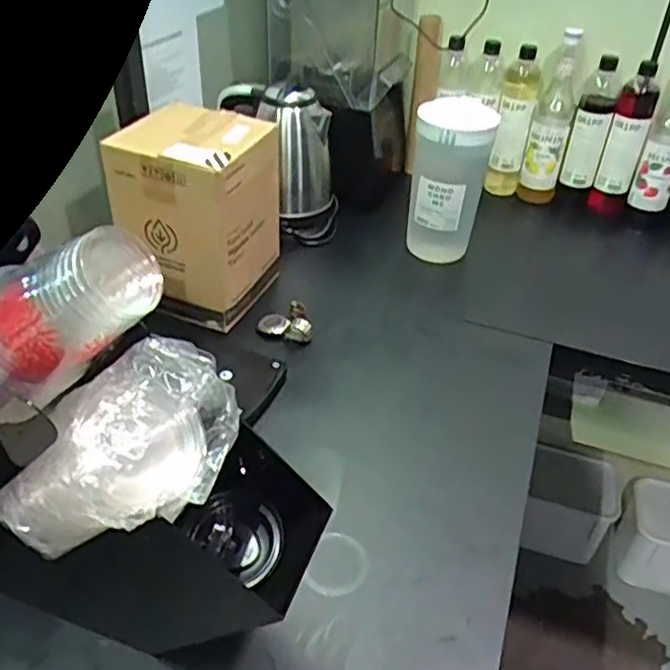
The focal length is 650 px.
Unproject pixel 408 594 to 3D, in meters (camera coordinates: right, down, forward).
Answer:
(0.071, 0.250, 0.626)

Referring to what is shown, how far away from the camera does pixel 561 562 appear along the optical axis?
166.8 centimetres

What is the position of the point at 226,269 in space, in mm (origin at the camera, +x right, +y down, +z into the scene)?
(-140, -85, 840)

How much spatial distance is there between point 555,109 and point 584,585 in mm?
1190

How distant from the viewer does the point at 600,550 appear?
163.7 centimetres

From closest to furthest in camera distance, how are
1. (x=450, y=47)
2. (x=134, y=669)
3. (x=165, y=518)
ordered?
(x=165, y=518), (x=134, y=669), (x=450, y=47)

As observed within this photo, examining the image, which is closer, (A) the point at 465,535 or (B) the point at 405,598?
(B) the point at 405,598

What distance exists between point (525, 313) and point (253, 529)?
111.3 centimetres

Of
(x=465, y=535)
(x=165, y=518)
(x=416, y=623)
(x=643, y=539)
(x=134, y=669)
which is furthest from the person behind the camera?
(x=643, y=539)

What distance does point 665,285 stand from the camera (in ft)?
4.023

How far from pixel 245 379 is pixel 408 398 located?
8.58 inches

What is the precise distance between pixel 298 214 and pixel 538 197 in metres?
0.456

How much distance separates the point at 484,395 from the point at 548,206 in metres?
0.524

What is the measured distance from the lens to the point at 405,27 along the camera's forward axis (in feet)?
3.522

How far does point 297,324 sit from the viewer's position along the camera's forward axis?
88.9 cm

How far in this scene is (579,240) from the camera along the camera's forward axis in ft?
4.008

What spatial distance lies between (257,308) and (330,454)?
0.294 meters

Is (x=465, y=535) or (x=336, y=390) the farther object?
(x=336, y=390)

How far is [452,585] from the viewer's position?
0.640m

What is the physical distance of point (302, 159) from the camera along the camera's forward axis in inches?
41.52

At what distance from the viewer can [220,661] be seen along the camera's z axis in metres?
0.558

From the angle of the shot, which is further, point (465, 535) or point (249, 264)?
point (249, 264)

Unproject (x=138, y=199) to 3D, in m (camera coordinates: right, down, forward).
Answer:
(-0.247, -0.170, 0.815)
